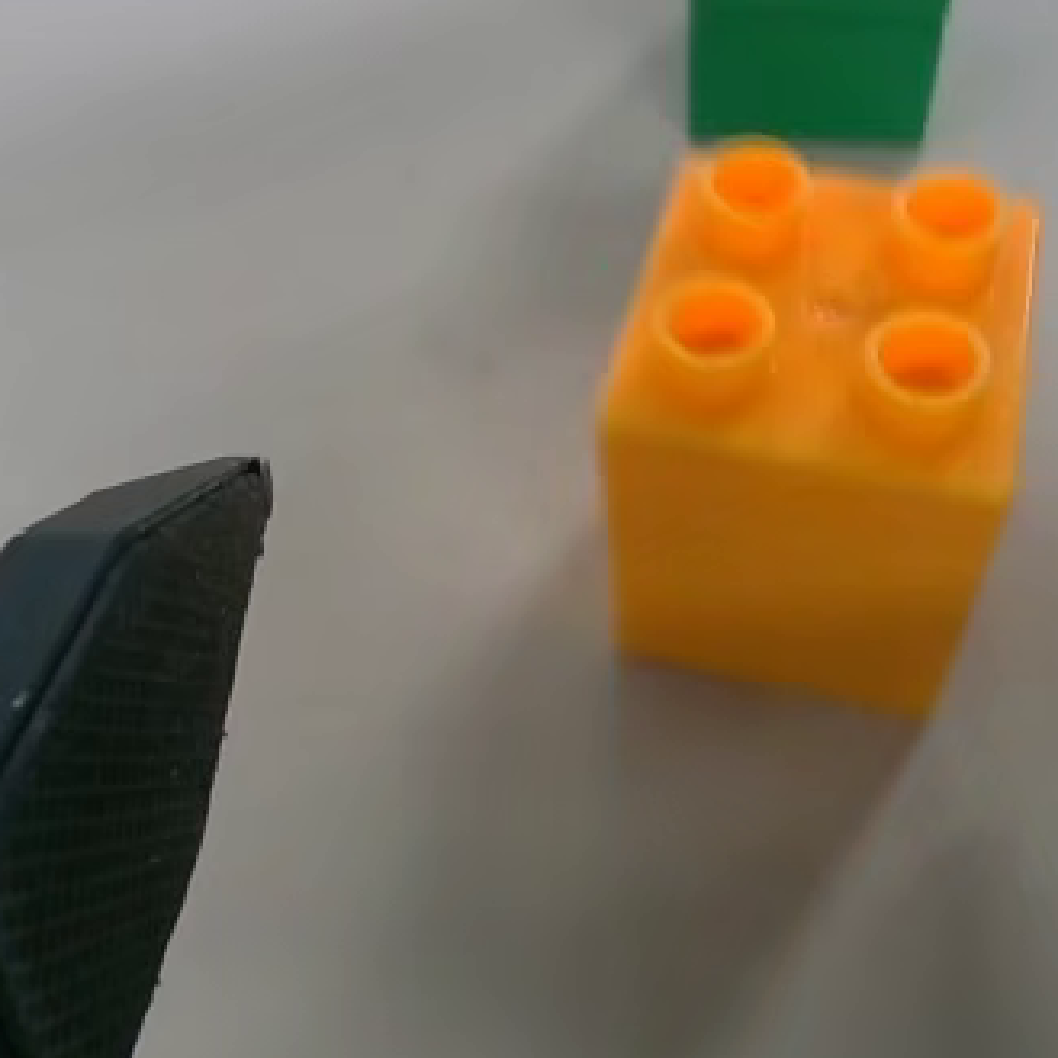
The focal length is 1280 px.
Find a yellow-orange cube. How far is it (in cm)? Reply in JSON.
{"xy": [811, 393], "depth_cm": 10.7}
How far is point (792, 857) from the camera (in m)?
0.116
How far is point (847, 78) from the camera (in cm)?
17.1
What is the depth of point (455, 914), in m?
0.113
